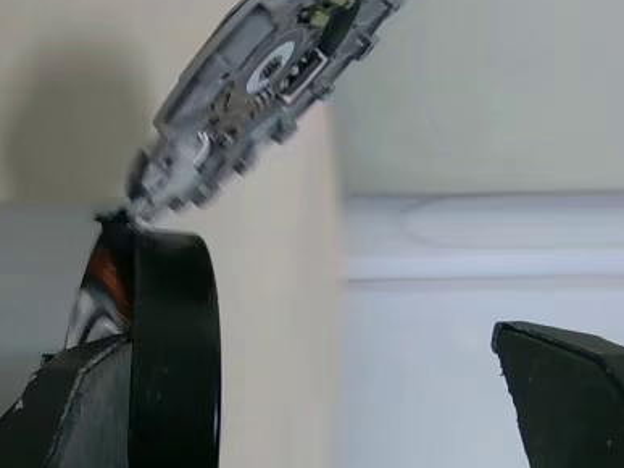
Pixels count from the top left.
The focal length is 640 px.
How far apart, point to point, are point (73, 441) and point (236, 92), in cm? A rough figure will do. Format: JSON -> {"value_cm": 11}
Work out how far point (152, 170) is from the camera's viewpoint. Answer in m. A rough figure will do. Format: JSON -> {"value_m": 0.14}
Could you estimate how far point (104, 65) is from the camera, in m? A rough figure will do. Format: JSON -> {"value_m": 0.19}
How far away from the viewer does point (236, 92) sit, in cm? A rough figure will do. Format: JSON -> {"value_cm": 16}
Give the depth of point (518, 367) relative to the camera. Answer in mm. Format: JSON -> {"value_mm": 101}
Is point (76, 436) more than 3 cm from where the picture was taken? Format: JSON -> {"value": true}
